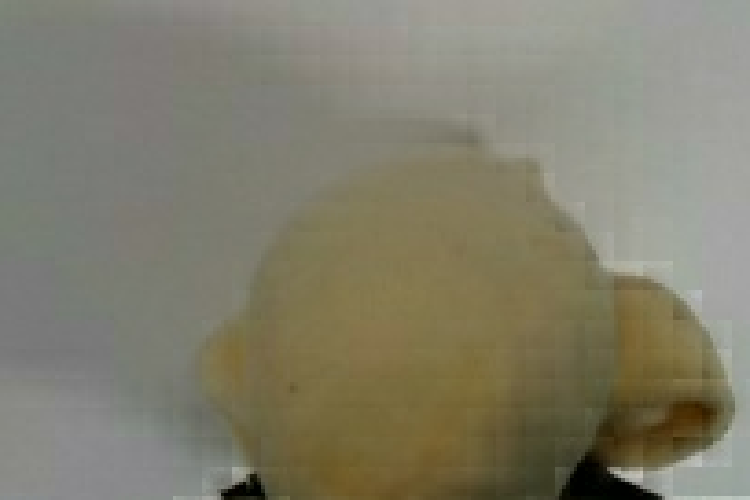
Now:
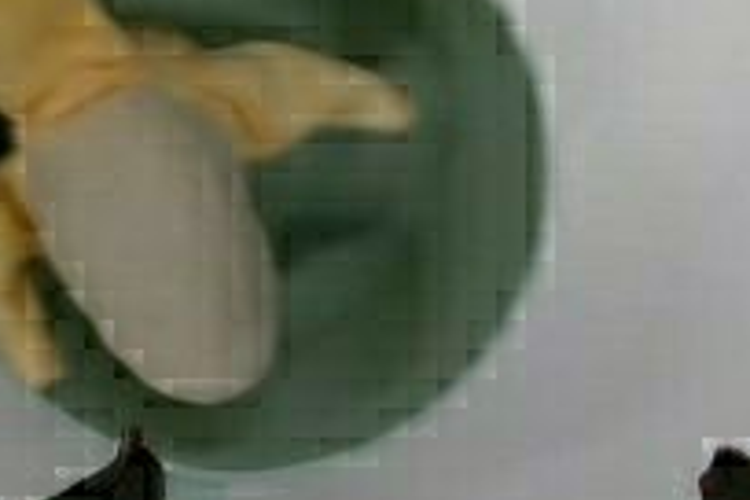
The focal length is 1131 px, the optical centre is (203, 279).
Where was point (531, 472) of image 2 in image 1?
out of view
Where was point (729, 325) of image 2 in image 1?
out of view
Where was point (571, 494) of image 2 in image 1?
out of view
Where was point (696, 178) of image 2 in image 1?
out of view
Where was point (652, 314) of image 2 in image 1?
out of view
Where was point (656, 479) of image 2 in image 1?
out of view
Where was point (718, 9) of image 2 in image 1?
out of view
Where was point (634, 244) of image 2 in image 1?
out of view
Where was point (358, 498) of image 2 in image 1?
out of view
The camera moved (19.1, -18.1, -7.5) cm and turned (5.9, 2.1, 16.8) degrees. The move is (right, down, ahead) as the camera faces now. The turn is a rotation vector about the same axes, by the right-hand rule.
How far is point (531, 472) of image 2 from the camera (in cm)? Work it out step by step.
Same point in image 1: out of view, so can't triangulate
Depth ≈ 32.5 cm
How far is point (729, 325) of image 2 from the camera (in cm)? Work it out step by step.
Same point in image 1: out of view, so can't triangulate
Depth ≈ 32.5 cm
